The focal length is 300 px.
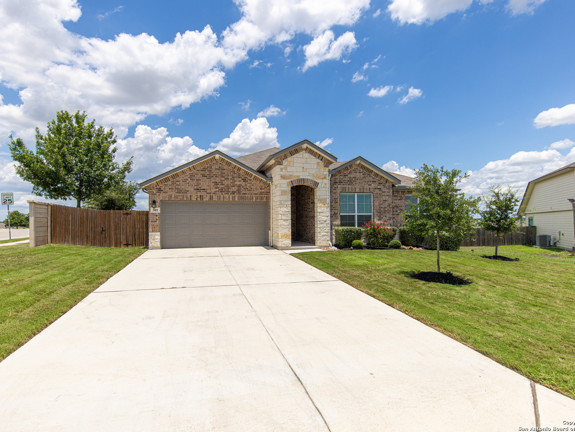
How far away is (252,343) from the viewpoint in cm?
425

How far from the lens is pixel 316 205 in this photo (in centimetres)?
1451

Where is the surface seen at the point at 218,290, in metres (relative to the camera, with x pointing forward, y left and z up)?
(6.99, 1.59, -1.72)

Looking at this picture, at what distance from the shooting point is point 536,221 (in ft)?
81.2

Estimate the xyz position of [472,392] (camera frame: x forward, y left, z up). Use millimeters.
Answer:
(3175, -1908, -1812)

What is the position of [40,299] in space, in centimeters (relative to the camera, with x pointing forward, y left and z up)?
(591, 488, -164)

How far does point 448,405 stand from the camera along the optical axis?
9.70 feet

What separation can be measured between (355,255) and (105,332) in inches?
360

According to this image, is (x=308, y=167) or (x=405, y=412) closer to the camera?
(x=405, y=412)

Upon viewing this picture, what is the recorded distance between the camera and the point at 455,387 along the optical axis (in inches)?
128

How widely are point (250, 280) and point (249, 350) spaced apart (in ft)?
13.1

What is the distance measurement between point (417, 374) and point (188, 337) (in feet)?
10.1

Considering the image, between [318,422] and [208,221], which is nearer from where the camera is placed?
[318,422]

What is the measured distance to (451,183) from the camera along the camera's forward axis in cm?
805

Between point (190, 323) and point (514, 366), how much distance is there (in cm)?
450

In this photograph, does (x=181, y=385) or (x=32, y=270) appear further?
(x=32, y=270)

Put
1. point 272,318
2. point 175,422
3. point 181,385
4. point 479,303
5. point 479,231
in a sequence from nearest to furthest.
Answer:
point 175,422, point 181,385, point 272,318, point 479,303, point 479,231

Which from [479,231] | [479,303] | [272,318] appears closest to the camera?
[272,318]

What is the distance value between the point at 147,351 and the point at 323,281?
497 centimetres

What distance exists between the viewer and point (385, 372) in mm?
3538

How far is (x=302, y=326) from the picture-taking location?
4.94 meters

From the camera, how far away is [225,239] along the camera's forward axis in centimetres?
1521

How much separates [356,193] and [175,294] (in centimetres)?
1168
